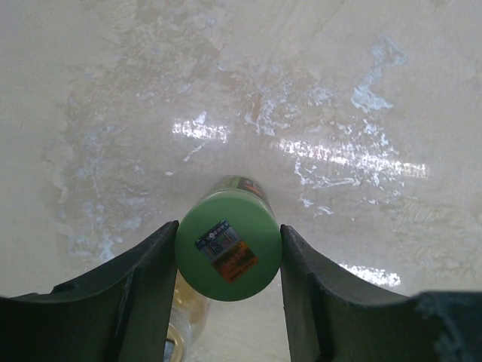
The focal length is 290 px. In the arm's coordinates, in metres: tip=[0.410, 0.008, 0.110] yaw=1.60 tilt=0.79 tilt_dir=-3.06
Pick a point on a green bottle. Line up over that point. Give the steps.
Green bottle: at (228, 237)
Going straight down, the gripper lands at: (229, 231)
Gap right in the picture ≈ 0.002 m
Gap up in the picture ≈ 0.002 m
Picture right, in the arm's axes = (cos(yaw), sin(yaw)) = (cos(1.60), sin(1.60)) = (-0.029, 1.000)
Picture up, in the arm's axes = (-sin(yaw), cos(yaw)) = (-1.000, -0.029)
Move = gap right × picture right + gap up × picture up = 0.002 × (-0.029, 1.000) + 0.002 × (-1.000, -0.029) = (-0.002, 0.002) m
Target = tip + move = (0.410, 0.008) + (-0.002, 0.002) = (0.408, 0.010) m
Length of the move = √((-0.002)² + 0.002²) = 0.003 m
Already lined up (within 0.02 m)? 0.003 < 0.02, so yes
